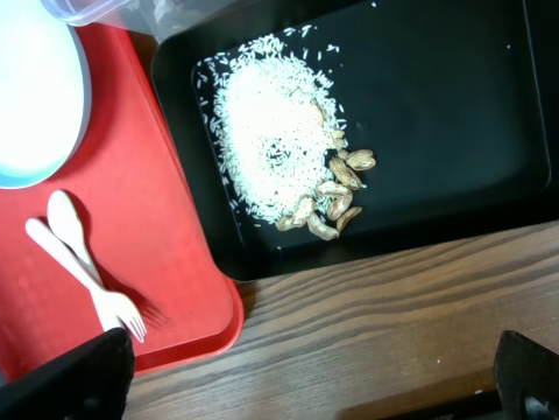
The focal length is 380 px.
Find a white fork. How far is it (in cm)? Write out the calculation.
Pixel: (115, 299)
Edge pixels: (28, 219), (146, 330)
Size in the image = √((146 − 28)² + (330 − 219)²) = 162 px
True size ≈ 15.4 cm
Depth = focal length × true size / size in the image = 380 × 15.4 / 162 = 36.1 cm
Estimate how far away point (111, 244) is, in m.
0.354
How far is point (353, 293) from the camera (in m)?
0.323
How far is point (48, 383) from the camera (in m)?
0.066
